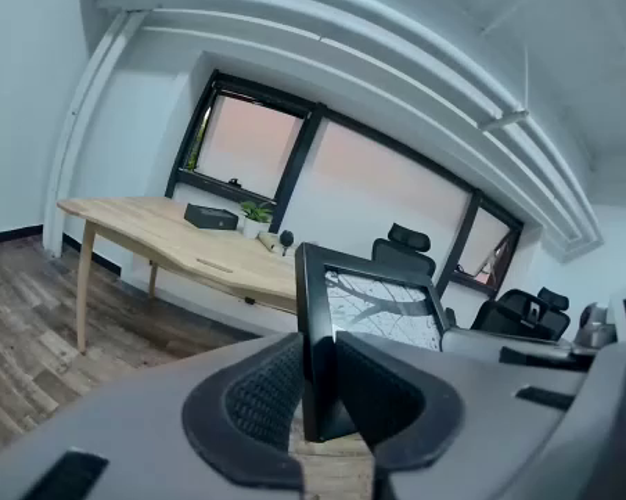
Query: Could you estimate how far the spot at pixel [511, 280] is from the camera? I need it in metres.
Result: 1.910
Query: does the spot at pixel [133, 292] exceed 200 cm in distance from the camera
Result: no
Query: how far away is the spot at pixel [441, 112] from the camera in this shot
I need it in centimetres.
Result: 114.8
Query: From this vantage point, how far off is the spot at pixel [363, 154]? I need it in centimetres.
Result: 157.9
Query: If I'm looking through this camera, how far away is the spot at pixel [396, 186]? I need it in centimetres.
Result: 167.2
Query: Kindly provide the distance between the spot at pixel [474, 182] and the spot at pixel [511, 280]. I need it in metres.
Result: 1.375
